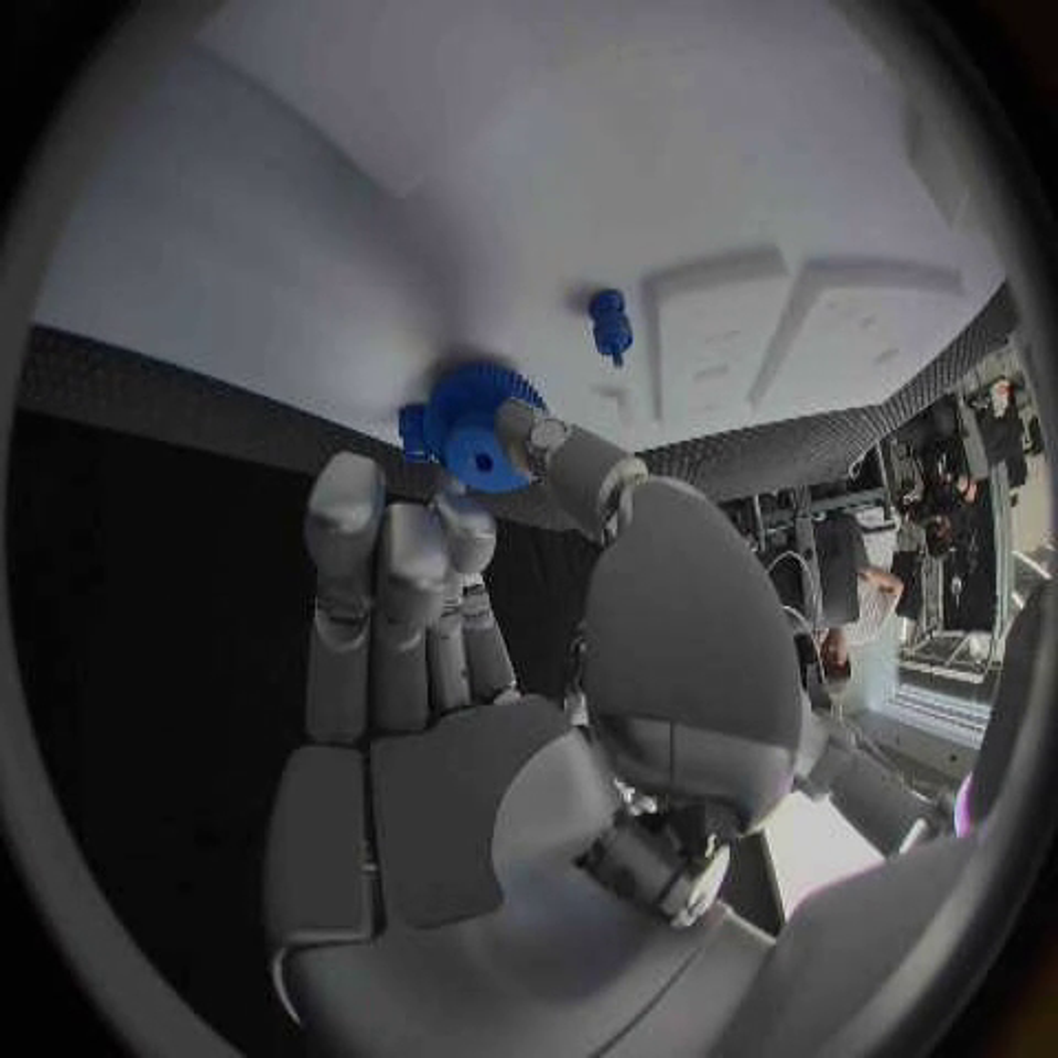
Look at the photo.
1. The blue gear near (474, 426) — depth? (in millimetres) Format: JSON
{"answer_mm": 117}
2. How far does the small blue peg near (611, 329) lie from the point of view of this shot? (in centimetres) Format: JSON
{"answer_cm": 8.9}
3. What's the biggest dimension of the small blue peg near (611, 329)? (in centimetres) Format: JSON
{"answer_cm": 2.4}
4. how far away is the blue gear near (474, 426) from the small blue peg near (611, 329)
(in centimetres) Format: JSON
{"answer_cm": 6.0}
